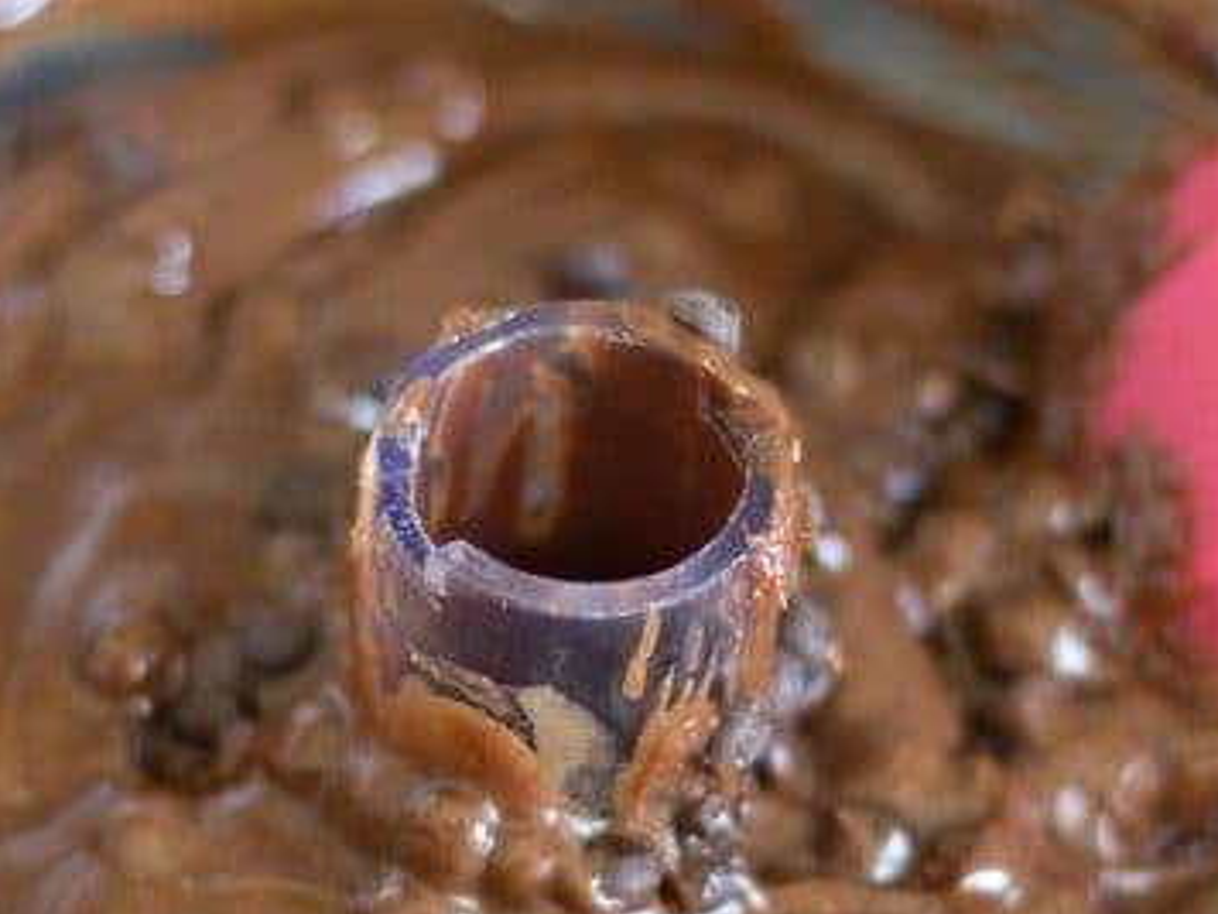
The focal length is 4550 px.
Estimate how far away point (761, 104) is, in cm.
45.7
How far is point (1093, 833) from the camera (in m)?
0.400
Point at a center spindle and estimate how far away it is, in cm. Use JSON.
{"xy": [576, 556], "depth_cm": 41.2}
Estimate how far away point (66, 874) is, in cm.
38.7
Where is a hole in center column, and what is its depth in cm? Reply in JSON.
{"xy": [579, 457], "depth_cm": 40.7}
